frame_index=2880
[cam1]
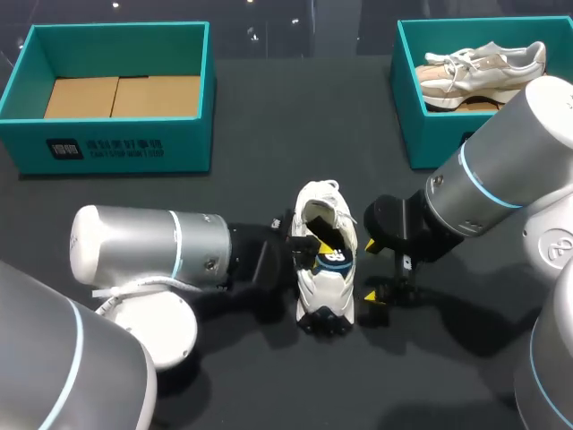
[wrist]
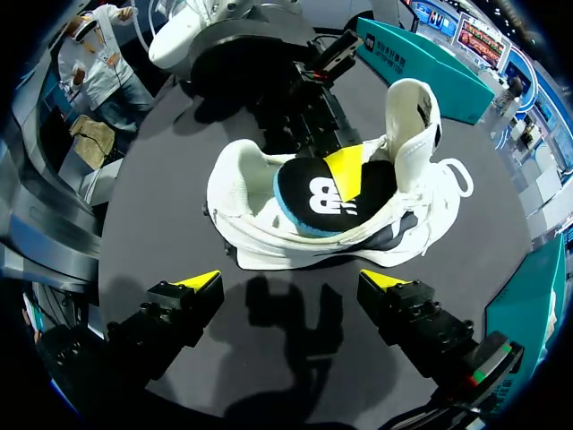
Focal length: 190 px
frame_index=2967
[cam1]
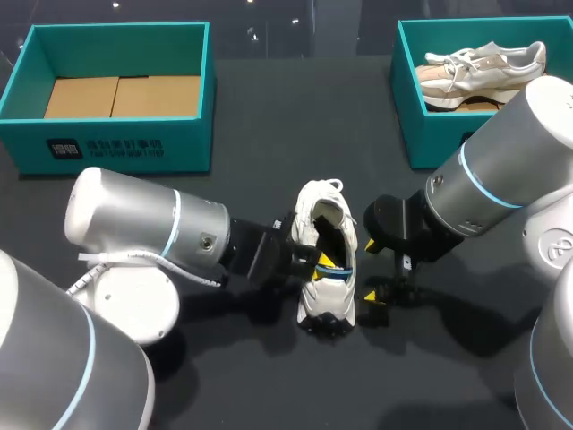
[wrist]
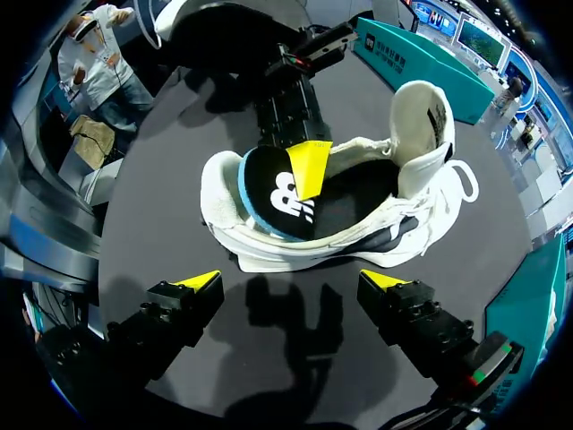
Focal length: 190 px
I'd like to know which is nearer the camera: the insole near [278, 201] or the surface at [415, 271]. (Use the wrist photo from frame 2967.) insole near [278, 201]
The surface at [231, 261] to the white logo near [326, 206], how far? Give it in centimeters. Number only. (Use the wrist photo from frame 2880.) 12.8
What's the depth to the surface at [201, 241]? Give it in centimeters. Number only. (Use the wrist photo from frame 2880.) 20.4
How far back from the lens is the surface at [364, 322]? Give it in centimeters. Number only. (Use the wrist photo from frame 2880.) 16.3
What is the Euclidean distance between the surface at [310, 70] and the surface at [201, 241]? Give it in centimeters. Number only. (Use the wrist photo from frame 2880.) 20.5
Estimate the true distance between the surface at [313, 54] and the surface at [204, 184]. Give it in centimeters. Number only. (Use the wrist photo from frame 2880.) 20.3
